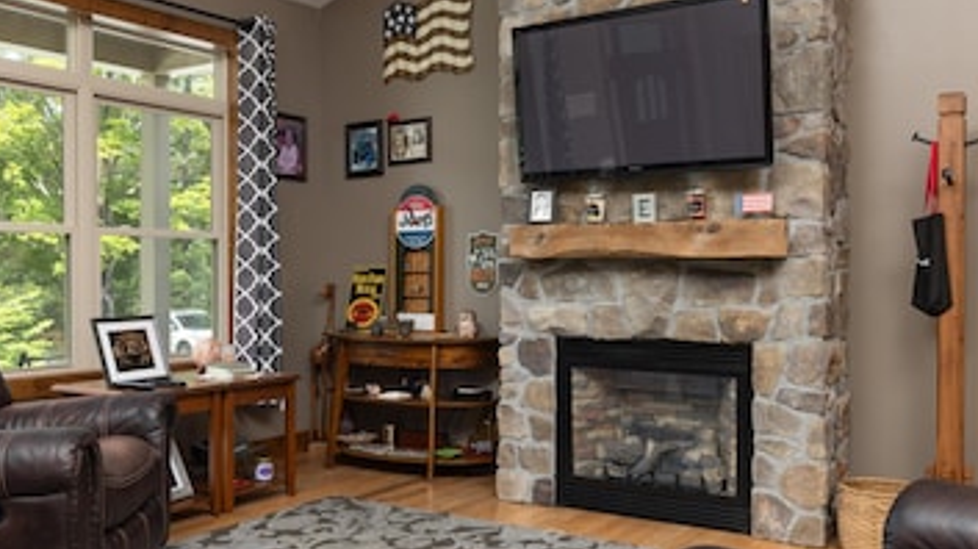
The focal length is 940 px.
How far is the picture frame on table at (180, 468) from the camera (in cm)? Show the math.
Edge pixels: (176, 441), (177, 502)
True span ≈ 26.8 cm
Span in the image = √((177 − 176)² + (502 − 441)²) = 61 px
Distance = focal length × true span / span in the image = 940 × 26.8 / 61 = 413.0 cm
